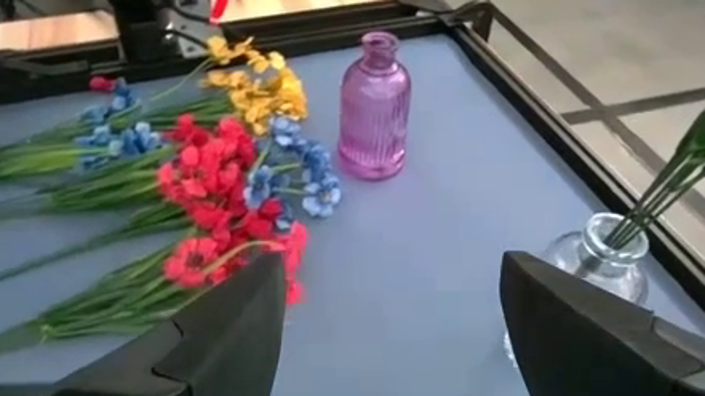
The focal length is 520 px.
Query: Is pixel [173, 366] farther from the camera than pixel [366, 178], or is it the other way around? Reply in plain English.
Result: Pixel [366, 178] is farther.
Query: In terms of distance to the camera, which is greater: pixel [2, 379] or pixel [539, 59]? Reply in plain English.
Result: The more distant is pixel [539, 59].
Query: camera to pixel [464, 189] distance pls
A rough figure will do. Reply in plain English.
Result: Roughly 48 cm from the viewpoint.
